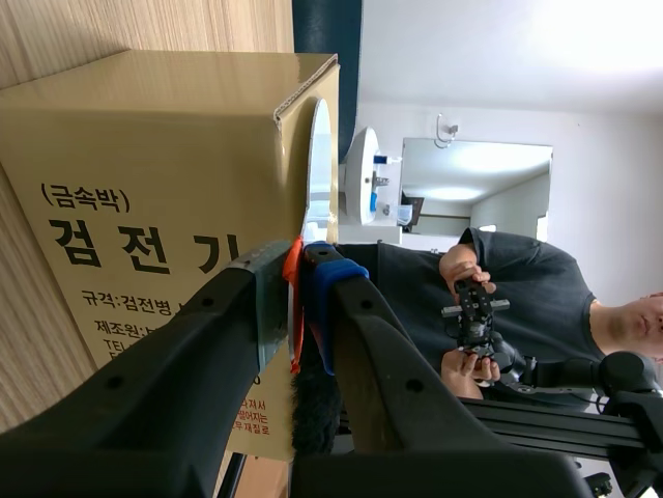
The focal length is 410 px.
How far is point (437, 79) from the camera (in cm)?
228.5
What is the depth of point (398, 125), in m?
2.661
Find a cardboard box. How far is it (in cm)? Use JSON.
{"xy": [156, 135], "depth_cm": 11.9}
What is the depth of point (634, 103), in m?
2.318
